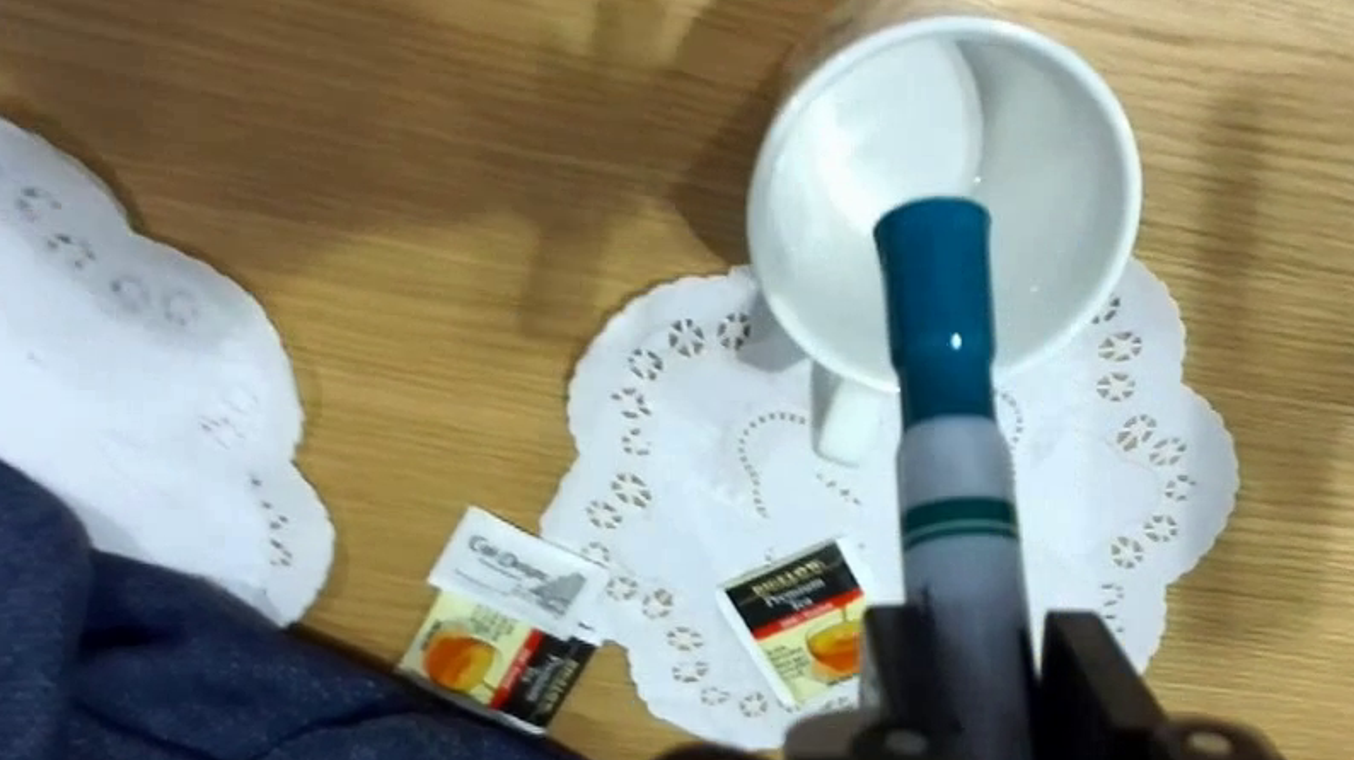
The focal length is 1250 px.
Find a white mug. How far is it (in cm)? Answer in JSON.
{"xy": [943, 104], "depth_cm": 36.0}
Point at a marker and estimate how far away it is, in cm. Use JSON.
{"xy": [937, 275], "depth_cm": 19.6}
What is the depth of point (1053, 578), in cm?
47.3
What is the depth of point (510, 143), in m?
0.373
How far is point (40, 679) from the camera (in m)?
0.421
